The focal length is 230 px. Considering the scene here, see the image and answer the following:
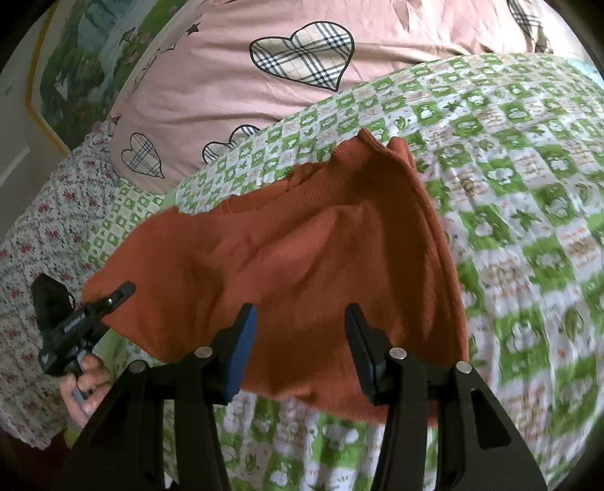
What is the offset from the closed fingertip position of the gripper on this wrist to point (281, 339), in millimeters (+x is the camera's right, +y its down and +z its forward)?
(-16, 39, 57)

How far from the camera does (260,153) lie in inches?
17.60

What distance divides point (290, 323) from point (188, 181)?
60.4 centimetres

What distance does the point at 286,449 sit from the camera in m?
0.13

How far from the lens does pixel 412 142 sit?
23.8cm

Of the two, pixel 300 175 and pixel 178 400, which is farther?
pixel 300 175

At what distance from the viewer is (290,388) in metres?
0.15

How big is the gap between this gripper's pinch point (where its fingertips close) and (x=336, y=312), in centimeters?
5.1

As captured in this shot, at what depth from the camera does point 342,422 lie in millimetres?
121

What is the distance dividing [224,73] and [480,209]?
1.704ft

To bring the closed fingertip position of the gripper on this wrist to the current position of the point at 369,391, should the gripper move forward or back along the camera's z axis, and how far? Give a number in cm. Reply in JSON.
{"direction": "back", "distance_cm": 6.0}

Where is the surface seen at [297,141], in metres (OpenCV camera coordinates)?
(-0.004, -0.199, 0.399)

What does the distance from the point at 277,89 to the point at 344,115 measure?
0.18 metres

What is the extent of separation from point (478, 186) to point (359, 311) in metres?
0.17

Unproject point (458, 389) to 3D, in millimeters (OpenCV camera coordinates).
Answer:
(53, 46, 53)

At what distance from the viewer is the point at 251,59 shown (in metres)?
0.35

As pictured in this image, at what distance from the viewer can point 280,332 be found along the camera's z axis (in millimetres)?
192

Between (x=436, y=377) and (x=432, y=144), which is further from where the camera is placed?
(x=432, y=144)

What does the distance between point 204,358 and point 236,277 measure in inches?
7.03

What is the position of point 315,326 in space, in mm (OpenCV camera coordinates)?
(13, 61, 175)

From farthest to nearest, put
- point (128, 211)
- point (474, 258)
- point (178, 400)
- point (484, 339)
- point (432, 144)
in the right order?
point (128, 211) > point (432, 144) > point (474, 258) > point (484, 339) > point (178, 400)

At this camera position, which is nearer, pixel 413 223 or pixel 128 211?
pixel 413 223

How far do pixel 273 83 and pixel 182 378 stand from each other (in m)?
0.52

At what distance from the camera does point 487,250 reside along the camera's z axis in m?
0.13

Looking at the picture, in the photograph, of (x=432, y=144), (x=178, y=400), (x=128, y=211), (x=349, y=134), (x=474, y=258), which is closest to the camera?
(x=178, y=400)

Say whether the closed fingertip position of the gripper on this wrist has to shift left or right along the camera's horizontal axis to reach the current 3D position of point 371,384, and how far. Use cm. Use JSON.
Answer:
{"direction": "right", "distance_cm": 2.4}

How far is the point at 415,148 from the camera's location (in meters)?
0.23
